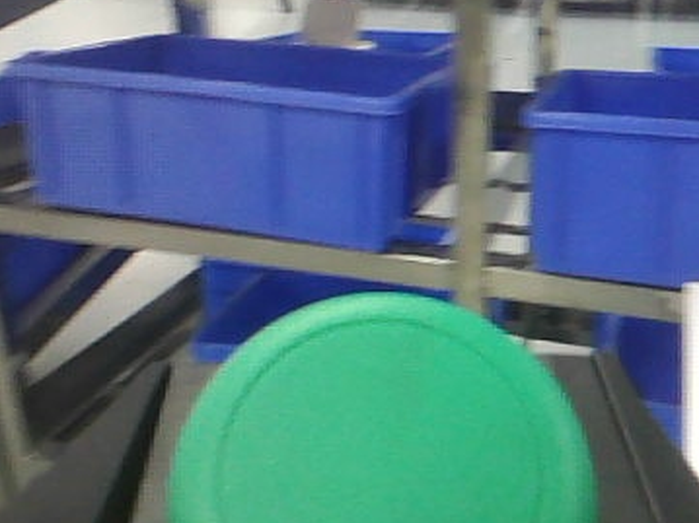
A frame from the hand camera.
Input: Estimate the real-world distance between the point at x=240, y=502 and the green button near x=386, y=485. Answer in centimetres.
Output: Approximately 1.2 cm.
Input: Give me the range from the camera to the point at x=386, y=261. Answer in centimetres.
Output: Approximately 103.6 cm.
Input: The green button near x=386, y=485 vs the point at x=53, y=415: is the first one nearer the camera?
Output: Yes.
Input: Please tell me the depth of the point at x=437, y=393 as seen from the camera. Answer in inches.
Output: Approximately 3.5 in.
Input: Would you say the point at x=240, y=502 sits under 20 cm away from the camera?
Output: Yes.
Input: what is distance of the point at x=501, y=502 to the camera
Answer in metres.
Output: Approximately 0.080 m.
